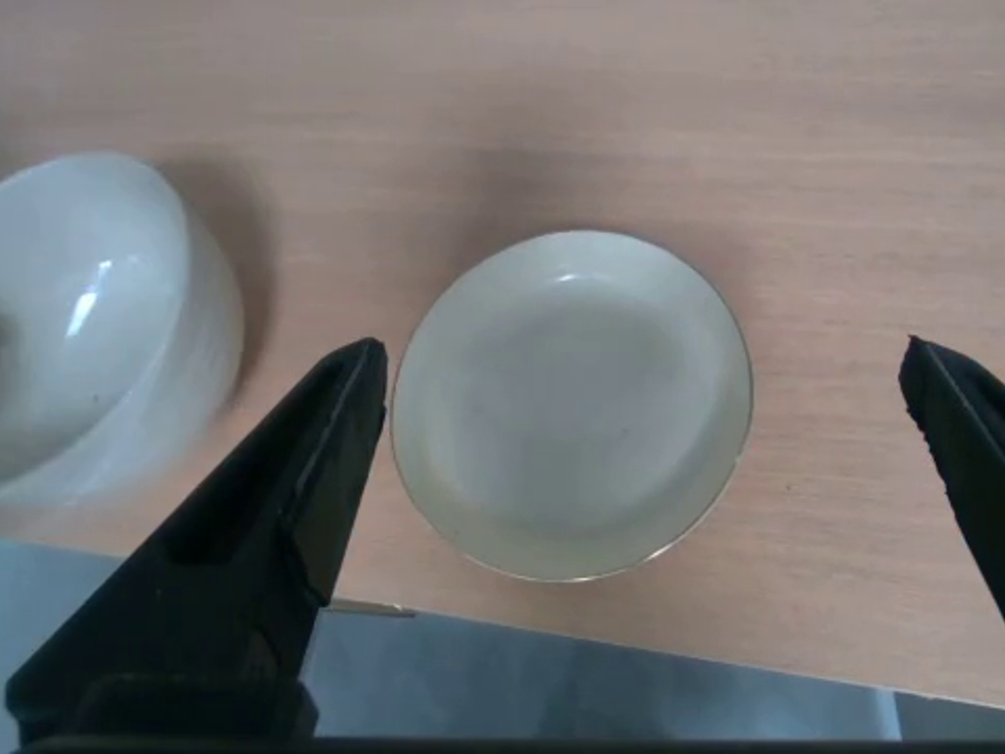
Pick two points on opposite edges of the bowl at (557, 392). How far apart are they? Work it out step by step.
True size ~ 14.9 cm
Opposite edges: (452, 287), (692, 527)
Apparent size = sqrt((692 - 452)**2 + (527 - 287)**2) = 339 px
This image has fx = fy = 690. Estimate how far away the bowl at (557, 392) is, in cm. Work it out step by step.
Depth = focal length * true size / apparent size = 690 * 14.9 / 339 = 30.3 cm
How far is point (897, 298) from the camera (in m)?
0.300
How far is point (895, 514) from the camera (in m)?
0.266
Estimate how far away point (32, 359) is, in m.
0.334
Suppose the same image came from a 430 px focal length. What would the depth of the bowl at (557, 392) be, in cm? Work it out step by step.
Depth = focal length * true size / apparent size = 430 * 14.9 / 339 = 18.9 cm
